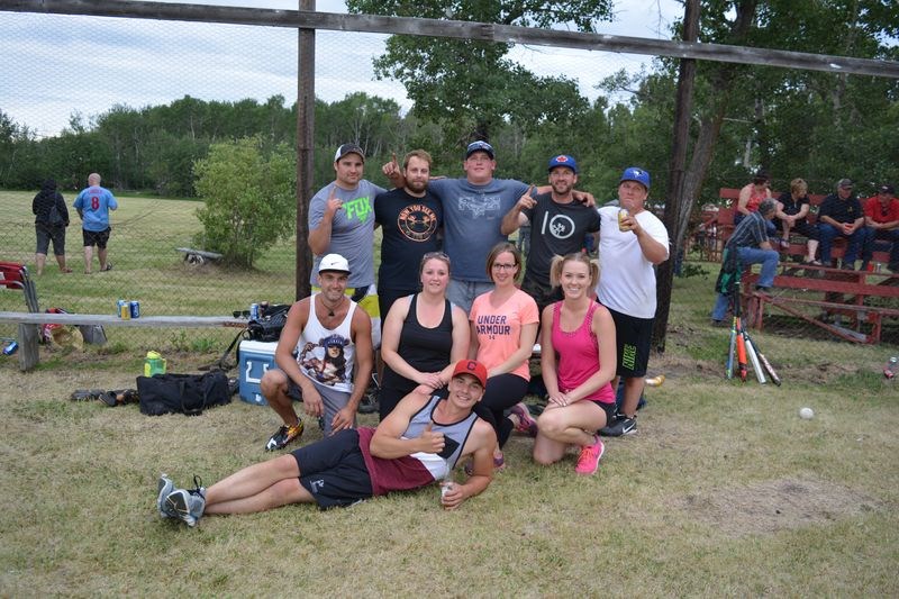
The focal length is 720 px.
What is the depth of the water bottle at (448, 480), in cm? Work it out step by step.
Endpoints: (447, 458), (447, 507)
Physical span ≈ 27.1 cm
Span in the image = 507 - 458 = 49 px
Depth = focal length * physical span / span in the image = 720 * 27.1 / 49 = 398.2 cm
